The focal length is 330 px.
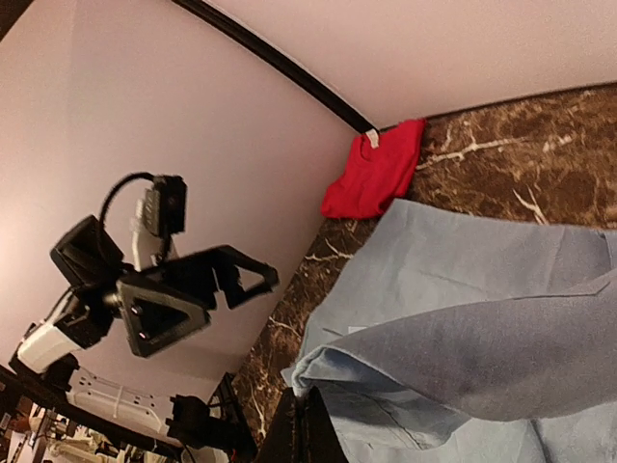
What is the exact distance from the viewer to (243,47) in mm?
701

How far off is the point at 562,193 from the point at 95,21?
0.926 meters

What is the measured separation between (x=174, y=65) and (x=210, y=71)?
8.7 cm

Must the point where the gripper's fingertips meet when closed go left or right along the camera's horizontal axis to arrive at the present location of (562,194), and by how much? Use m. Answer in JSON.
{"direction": "right", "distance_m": 0.296}

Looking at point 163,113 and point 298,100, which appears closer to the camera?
point 163,113

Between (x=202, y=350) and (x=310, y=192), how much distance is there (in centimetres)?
46.3

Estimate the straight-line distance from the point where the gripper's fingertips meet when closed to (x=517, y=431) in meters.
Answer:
0.246

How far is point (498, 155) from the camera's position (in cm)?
40.3

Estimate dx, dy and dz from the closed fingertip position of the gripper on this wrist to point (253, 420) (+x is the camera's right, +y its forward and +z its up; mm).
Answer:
(-90, 467, -308)

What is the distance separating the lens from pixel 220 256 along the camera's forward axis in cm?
32.7

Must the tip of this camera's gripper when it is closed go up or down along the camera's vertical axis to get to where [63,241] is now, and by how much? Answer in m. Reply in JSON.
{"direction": "up", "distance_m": 0.042}

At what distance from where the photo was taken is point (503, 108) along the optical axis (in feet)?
1.417

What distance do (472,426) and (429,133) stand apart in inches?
20.02

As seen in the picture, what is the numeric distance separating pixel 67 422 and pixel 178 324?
95.2cm

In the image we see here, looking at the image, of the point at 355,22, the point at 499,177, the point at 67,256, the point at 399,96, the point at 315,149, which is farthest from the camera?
the point at 315,149

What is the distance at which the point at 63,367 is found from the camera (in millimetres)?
434

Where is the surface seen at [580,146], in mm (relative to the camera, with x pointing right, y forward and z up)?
(336, 286, 103)

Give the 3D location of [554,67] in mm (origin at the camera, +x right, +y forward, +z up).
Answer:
(361, 329, 234)

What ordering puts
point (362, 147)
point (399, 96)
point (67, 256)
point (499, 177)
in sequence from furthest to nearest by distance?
point (362, 147) > point (399, 96) > point (499, 177) > point (67, 256)

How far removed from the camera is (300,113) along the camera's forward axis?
774 mm

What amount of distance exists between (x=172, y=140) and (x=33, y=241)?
39.0 centimetres

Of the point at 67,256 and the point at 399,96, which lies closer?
the point at 67,256

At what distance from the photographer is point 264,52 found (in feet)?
2.303

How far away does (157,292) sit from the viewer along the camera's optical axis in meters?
0.223

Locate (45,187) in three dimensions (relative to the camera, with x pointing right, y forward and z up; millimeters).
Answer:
(-547, 562, 96)

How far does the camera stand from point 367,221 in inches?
23.94
